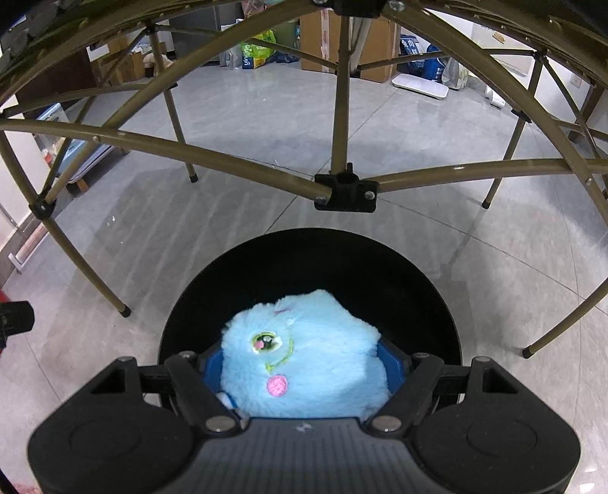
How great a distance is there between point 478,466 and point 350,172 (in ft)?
0.680

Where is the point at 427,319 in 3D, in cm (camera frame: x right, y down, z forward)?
(9.9, 3.6, 21.3)

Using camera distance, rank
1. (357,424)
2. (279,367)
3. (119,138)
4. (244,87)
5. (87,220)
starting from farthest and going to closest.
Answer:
(244,87), (87,220), (119,138), (279,367), (357,424)

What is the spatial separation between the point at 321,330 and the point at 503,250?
0.658 m

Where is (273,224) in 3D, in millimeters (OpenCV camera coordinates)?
(-73, -112, 621)

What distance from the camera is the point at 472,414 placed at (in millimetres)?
53

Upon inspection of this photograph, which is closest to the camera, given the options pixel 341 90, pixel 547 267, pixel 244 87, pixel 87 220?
pixel 341 90

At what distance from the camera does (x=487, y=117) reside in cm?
105.2

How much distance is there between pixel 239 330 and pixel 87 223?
85.8cm

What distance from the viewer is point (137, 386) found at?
6.7cm

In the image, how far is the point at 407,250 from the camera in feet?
1.881

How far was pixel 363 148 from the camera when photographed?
2.629 ft

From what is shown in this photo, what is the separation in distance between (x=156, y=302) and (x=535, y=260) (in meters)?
0.903

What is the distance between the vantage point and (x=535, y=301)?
1.602ft

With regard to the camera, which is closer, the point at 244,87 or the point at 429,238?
the point at 429,238

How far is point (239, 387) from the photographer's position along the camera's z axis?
10.4cm

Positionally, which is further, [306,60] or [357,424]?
[306,60]

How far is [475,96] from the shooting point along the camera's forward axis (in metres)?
1.252

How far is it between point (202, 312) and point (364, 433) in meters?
0.199

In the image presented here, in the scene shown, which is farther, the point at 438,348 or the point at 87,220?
the point at 87,220

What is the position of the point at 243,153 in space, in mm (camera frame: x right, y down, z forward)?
(-193, -373, 799)

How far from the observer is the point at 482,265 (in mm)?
548

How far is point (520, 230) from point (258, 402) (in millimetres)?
811
